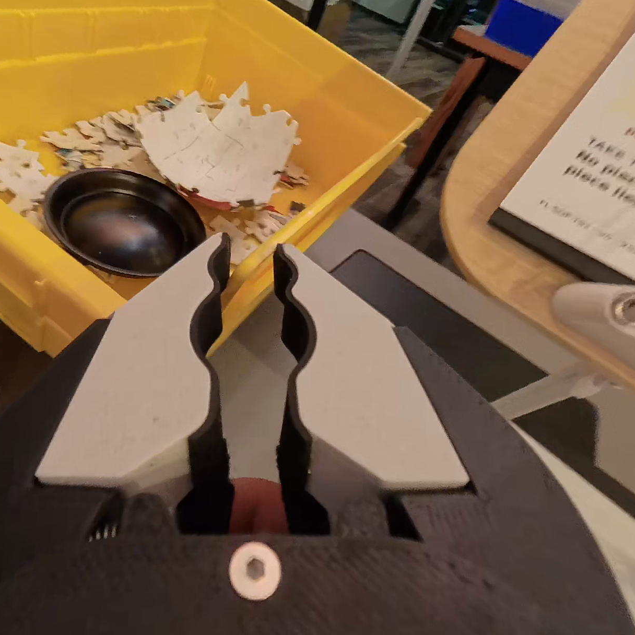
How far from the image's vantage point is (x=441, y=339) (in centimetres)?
40.6

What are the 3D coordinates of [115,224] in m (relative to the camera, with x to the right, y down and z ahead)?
(-0.123, -0.057, 0.233)

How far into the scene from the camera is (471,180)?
182 millimetres

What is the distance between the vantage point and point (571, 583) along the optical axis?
61 millimetres

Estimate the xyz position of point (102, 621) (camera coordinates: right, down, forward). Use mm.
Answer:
(-24, 33, 45)

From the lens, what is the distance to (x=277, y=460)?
25.2 cm

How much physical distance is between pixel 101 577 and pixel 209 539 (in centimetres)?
1.3

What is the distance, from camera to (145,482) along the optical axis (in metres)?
0.063

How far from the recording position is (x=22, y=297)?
0.495 ft

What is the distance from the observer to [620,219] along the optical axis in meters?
0.171

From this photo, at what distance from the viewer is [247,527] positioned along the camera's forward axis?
0.226 meters

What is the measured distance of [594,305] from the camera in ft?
0.516

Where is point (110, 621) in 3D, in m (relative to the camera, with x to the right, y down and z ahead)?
(-0.023, 0.033, 0.045)
